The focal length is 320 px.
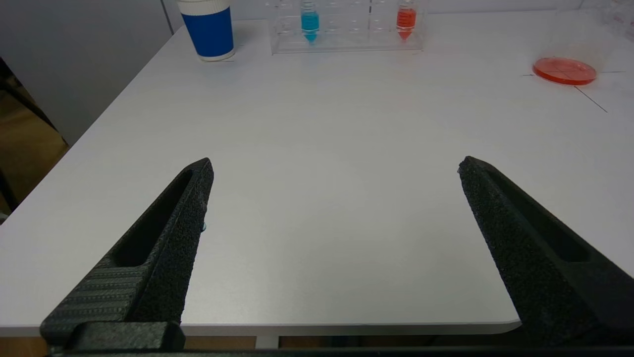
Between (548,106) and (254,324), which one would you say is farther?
(548,106)

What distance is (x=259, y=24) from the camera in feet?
2.021

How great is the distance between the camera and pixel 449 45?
19.68 inches

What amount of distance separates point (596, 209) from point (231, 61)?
47.6 centimetres

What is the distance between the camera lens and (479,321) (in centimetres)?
20.1

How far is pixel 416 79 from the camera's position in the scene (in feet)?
1.400

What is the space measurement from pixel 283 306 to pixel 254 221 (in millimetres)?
78

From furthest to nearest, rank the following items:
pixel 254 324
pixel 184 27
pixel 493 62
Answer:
pixel 184 27 > pixel 493 62 > pixel 254 324

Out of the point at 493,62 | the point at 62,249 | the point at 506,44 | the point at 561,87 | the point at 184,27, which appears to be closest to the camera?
the point at 62,249

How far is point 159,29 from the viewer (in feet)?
2.278

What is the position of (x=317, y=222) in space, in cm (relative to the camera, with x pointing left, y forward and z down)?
(-0.3, 26.3, 3.8)

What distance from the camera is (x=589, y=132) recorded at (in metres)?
0.331

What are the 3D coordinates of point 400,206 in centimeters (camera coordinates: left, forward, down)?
(-7.3, 27.1, 2.6)

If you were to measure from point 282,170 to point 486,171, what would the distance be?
220 millimetres

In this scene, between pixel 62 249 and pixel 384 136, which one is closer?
pixel 62 249

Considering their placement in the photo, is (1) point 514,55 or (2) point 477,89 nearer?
(2) point 477,89

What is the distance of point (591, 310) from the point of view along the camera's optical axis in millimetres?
62

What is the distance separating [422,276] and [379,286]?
0.105 feet

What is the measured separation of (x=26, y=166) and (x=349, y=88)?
181.4cm

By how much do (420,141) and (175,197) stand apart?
0.284 metres

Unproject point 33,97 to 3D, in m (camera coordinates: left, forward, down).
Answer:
(0.755, 0.854, -0.212)

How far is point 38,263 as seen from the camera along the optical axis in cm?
24.9

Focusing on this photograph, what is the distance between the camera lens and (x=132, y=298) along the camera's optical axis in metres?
0.066
